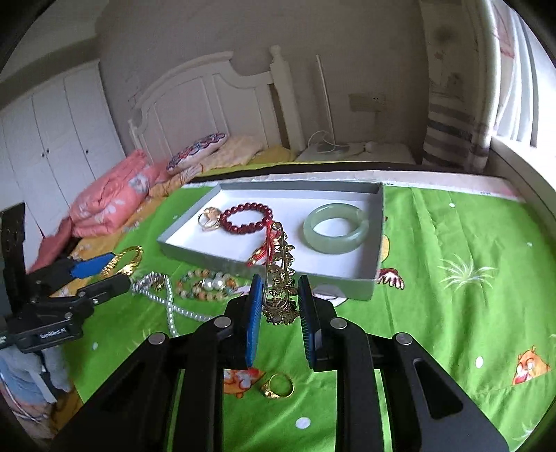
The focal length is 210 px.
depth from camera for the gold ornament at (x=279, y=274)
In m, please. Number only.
0.126
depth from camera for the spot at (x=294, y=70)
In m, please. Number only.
0.836
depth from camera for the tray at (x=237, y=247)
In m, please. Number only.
0.279
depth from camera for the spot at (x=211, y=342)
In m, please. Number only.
0.066
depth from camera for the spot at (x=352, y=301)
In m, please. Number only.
0.181
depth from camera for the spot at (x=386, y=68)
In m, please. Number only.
0.666
